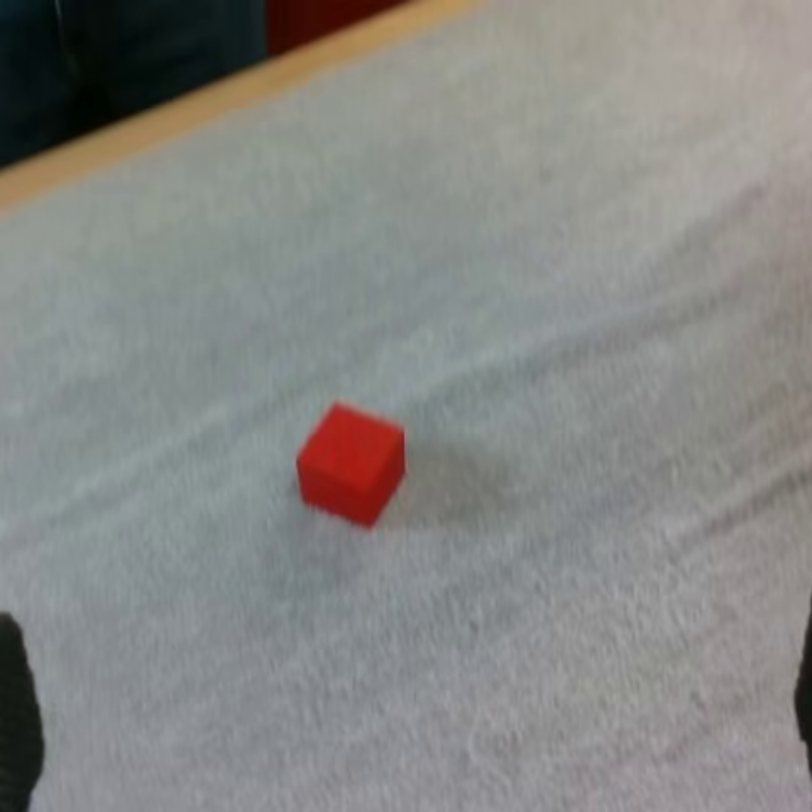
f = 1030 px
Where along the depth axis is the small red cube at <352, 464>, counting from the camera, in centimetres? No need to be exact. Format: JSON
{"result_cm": 47}
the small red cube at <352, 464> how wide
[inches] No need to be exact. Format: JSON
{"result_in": 2}
